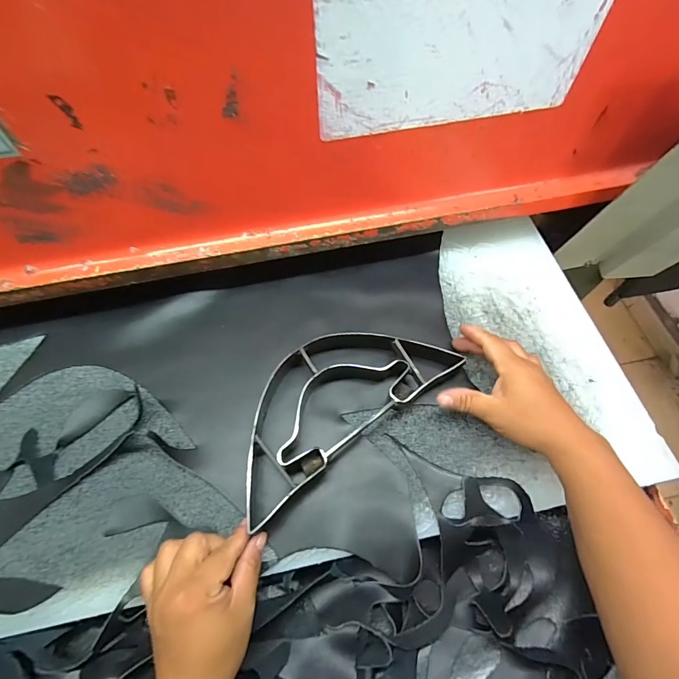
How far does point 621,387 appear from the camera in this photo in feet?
1.375

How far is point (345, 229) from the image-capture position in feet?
1.444

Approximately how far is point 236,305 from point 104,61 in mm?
255

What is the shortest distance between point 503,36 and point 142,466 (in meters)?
0.506

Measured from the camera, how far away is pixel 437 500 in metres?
0.370

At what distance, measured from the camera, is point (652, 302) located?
1543mm

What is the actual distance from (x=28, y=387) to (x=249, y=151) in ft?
1.143

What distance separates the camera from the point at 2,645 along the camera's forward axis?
0.312 meters

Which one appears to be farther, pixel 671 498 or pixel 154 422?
pixel 671 498

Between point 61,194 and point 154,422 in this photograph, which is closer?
point 61,194

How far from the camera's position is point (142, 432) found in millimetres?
360

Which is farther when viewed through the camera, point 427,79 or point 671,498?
point 671,498

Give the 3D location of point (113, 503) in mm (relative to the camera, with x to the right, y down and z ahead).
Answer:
(-216, 157, 367)

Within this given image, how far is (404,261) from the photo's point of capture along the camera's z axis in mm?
513

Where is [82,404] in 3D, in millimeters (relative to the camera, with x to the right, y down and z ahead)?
(-275, 70, 410)

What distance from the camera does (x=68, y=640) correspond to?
33.3cm

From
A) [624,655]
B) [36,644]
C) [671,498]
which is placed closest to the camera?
[624,655]

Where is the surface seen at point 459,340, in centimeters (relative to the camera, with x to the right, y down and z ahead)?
(13.5, 0.1, 43.3)

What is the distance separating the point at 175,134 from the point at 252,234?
0.128m

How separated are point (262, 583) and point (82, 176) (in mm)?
406

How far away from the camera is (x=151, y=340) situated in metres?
0.442

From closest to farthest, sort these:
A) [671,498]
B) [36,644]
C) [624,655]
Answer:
[624,655]
[36,644]
[671,498]

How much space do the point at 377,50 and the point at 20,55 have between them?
0.823 ft
